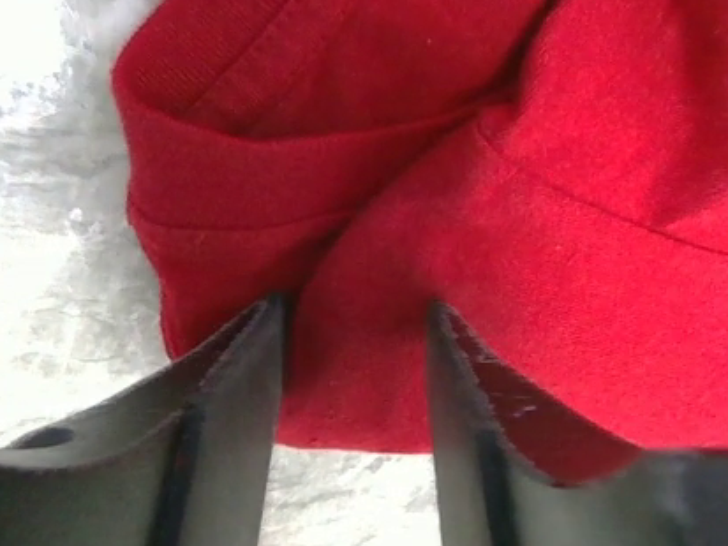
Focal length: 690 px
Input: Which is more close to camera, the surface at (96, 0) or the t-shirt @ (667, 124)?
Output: The surface at (96, 0)
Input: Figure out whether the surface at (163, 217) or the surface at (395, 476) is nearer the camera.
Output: The surface at (163, 217)
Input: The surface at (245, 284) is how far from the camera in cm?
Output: Approximately 14.1 centimetres
